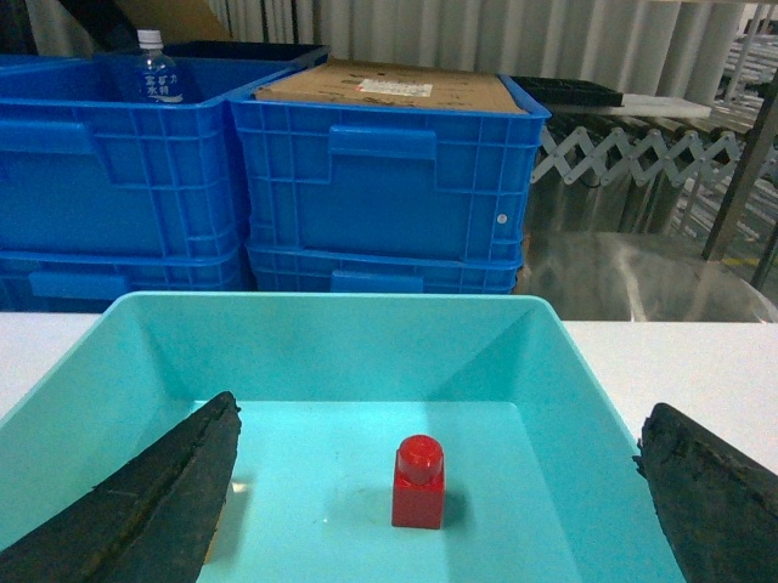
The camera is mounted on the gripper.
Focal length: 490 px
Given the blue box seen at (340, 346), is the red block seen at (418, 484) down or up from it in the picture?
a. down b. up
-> a. down
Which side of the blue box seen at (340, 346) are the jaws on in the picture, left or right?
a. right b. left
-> a. right
